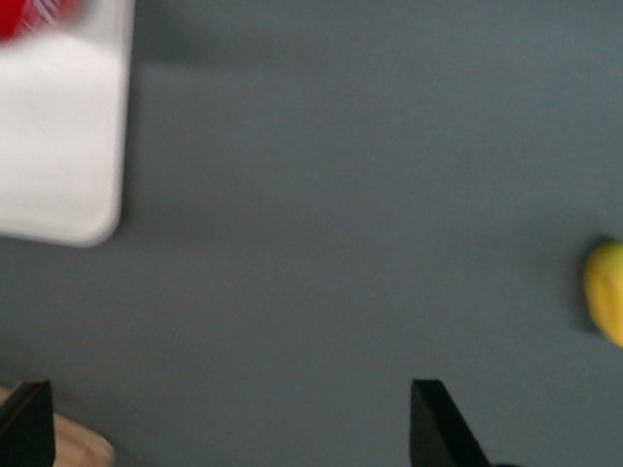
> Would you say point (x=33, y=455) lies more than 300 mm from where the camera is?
No.
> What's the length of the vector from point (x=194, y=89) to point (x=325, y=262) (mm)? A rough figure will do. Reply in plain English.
Point (x=194, y=89) and point (x=325, y=262) sit about 169 mm from each other.
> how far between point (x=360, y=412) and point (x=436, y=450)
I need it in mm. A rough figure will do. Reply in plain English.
From point (x=360, y=412) to point (x=436, y=450) it is 440 mm.
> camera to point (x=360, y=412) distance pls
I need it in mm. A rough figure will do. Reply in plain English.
In camera coordinates, point (x=360, y=412) has a depth of 544 mm.
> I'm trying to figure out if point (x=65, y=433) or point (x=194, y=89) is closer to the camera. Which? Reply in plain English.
Between point (x=194, y=89) and point (x=65, y=433), the nearer to the camera turns out to be point (x=194, y=89).
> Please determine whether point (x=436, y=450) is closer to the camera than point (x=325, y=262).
Yes.
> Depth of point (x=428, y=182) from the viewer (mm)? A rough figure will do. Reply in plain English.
From the viewpoint of this photo, point (x=428, y=182) is 465 mm away.
